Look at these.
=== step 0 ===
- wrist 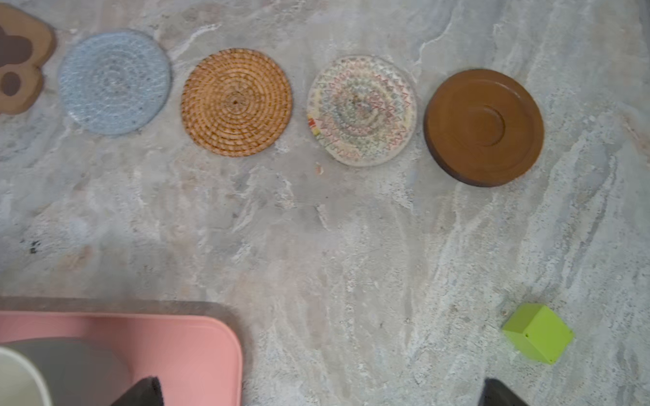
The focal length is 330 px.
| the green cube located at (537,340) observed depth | 0.253 m |
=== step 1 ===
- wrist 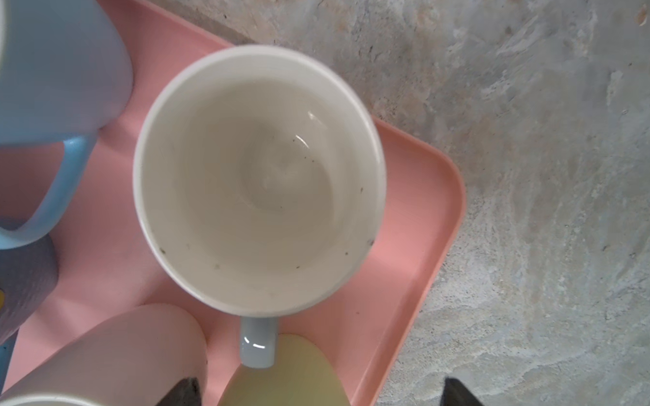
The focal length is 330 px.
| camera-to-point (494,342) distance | 0.242 m |
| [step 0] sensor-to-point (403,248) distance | 0.294 m |
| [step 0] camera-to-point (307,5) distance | 0.347 m |
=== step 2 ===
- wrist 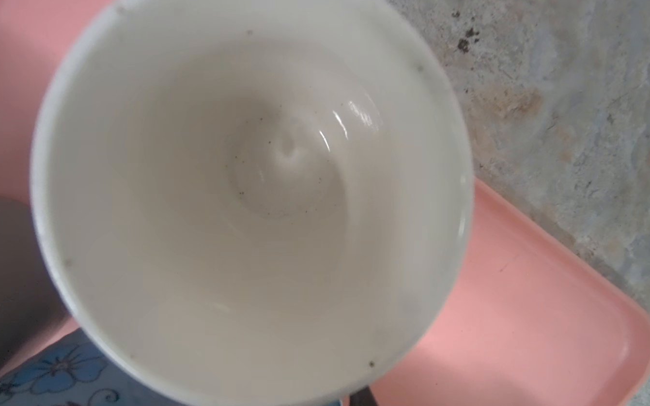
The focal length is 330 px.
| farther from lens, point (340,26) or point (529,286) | Point (529,286) |
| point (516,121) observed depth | 0.180 m |
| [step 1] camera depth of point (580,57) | 0.217 m |
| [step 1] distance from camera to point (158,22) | 0.191 m |
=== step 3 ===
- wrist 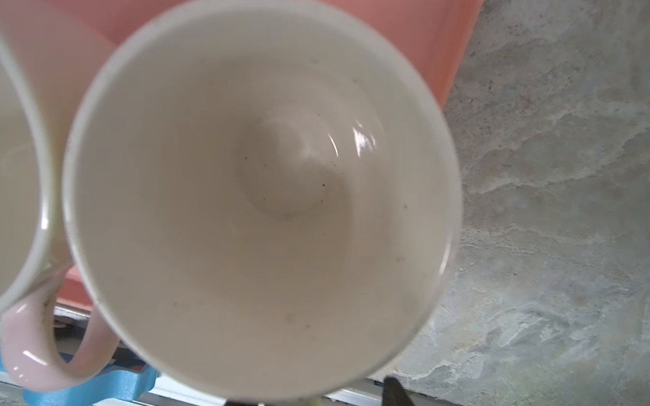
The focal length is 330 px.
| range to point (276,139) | 0.153 m |
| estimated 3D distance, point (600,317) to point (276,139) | 0.219 m |
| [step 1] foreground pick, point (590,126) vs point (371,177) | Point (371,177) |
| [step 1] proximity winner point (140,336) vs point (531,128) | Point (140,336) |
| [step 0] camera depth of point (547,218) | 0.306 m |
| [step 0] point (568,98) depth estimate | 0.334 m |
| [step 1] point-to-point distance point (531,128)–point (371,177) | 0.167 m |
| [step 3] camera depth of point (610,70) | 0.170 m |
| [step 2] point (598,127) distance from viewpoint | 0.184 m |
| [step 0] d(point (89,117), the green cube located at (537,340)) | 0.432 m |
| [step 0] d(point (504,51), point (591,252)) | 0.199 m |
